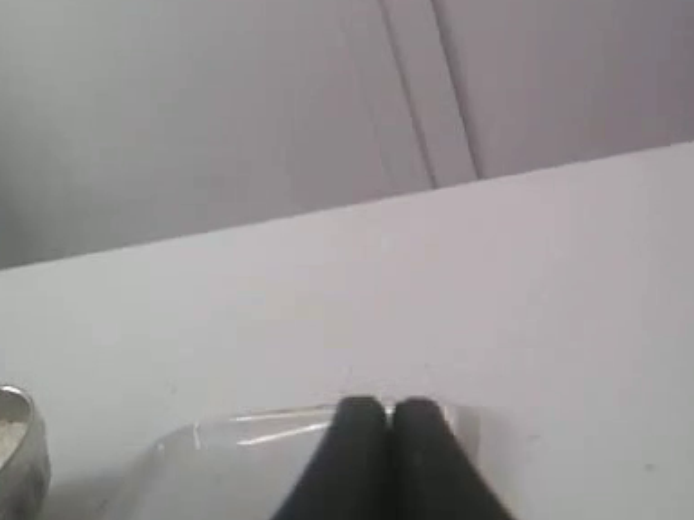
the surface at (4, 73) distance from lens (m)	1.185
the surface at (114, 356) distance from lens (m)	0.689
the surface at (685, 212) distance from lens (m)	0.562
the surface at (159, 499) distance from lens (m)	0.525
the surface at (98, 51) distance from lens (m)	1.132
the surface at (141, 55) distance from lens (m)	1.120
